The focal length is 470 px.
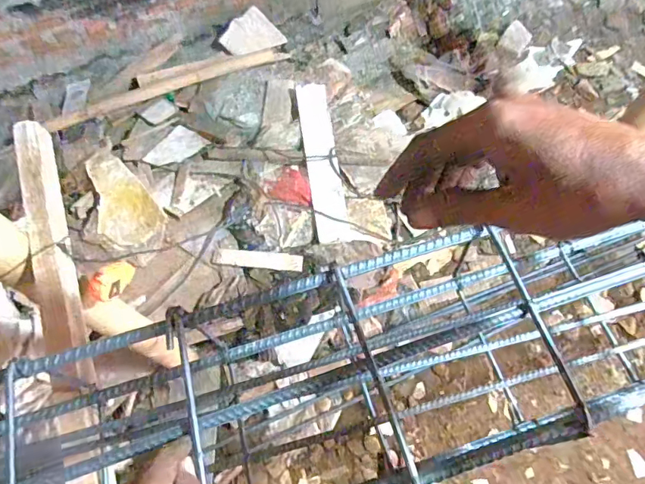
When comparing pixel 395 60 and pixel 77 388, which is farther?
pixel 395 60

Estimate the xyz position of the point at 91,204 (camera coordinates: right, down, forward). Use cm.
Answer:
(-68.4, -11.2, 141.5)

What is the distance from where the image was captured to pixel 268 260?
1379mm

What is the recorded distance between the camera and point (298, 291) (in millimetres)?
1360

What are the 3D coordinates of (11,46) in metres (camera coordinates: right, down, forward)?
(-1.081, -0.680, 1.674)

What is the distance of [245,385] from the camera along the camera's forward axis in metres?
1.334

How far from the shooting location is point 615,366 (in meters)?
1.174

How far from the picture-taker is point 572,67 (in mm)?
1690

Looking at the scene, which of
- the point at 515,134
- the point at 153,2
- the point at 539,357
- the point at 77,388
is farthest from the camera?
the point at 153,2

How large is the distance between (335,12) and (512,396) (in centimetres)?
157.9

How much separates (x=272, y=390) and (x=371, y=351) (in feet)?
0.975

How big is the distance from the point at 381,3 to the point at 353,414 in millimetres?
1590

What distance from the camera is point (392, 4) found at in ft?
6.274

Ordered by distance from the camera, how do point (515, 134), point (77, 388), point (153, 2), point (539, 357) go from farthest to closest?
point (153, 2) > point (539, 357) > point (77, 388) > point (515, 134)

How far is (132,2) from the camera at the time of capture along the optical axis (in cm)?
172.1

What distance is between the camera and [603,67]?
1659 millimetres

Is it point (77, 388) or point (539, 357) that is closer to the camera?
point (77, 388)

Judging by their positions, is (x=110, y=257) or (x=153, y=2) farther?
(x=153, y=2)

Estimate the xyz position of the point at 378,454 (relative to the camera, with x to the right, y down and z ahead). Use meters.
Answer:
(0.150, 0.562, 1.241)

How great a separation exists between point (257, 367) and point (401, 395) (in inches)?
16.13

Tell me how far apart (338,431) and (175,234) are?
72.1 cm

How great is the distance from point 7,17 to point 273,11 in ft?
3.011

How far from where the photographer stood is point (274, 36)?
1834 millimetres
